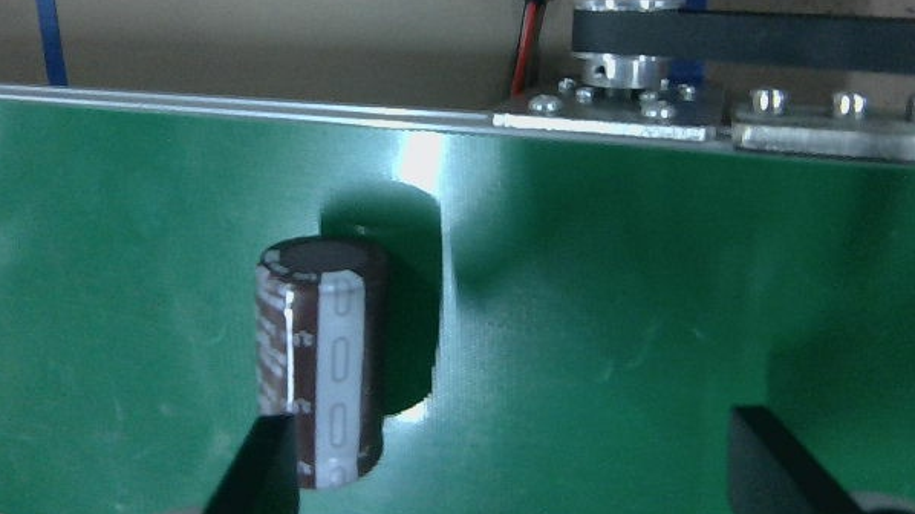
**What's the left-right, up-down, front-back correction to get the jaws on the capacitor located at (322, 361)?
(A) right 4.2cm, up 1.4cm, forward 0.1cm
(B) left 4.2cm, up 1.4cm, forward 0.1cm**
B

